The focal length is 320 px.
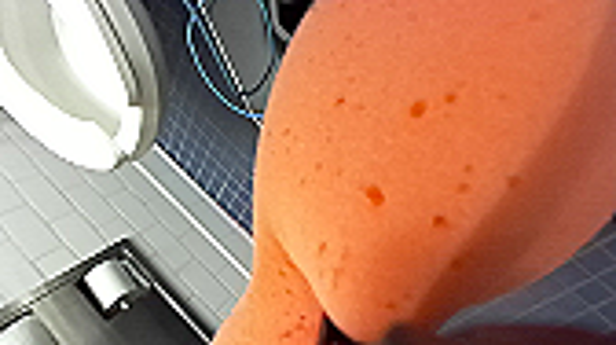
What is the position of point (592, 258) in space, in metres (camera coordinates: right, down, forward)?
(0.561, 0.160, 0.607)

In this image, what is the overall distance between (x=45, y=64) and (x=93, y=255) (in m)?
0.475

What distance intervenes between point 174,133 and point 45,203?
40.1 centimetres

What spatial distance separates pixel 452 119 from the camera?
0.071m

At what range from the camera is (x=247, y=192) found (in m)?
0.979

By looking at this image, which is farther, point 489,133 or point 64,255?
point 64,255

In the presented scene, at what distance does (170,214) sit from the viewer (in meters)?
1.008

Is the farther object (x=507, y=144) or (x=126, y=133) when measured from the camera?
(x=126, y=133)

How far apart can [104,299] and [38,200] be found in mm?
357

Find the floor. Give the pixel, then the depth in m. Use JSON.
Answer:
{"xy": [214, 155], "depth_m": 0.985}

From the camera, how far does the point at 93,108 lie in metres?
0.647

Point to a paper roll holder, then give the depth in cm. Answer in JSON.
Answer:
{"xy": [111, 288], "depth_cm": 79.8}

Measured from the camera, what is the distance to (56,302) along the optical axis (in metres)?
0.767

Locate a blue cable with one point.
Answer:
(199,67)

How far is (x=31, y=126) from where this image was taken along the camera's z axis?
630mm

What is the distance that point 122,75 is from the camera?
18.33 inches

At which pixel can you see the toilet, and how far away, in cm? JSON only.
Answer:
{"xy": [67, 82], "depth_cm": 67.2}

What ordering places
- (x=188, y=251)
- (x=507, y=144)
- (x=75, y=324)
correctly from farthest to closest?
(x=188, y=251), (x=75, y=324), (x=507, y=144)

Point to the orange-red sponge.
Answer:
(412, 166)

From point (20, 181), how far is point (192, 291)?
0.578 m

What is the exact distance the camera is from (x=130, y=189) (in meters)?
1.007

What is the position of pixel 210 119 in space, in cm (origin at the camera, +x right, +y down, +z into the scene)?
(-25.5, -16.2, 92.4)
